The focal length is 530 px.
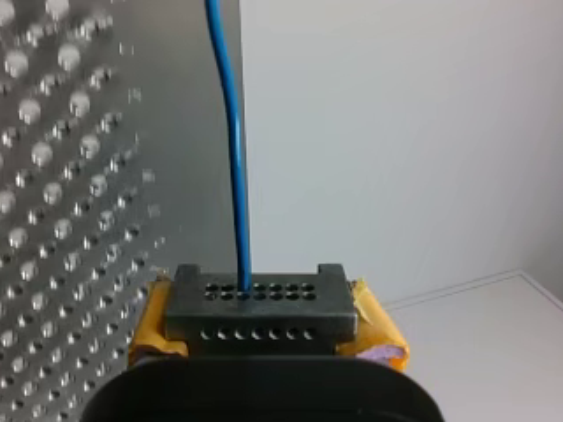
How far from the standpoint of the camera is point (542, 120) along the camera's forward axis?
4.178 feet

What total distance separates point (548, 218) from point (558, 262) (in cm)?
20.2

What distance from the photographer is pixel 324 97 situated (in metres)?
1.022

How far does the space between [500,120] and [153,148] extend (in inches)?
44.75

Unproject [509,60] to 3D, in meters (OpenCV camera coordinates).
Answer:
(0.473, -0.313, 1.148)

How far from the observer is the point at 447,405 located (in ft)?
3.735

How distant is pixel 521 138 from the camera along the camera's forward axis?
1.278m

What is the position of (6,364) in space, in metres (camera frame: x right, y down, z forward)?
(-0.147, 0.082, 0.275)

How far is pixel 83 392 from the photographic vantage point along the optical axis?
305 mm

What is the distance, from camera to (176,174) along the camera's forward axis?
254mm

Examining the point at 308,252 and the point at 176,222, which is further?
the point at 308,252

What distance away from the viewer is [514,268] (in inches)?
60.39

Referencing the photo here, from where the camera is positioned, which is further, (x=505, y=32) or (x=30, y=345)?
(x=505, y=32)

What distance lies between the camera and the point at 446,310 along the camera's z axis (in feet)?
4.561

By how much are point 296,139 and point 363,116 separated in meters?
0.146

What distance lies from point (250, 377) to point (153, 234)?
0.199m

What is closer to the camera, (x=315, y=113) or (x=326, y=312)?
(x=326, y=312)

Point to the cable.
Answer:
(233, 134)
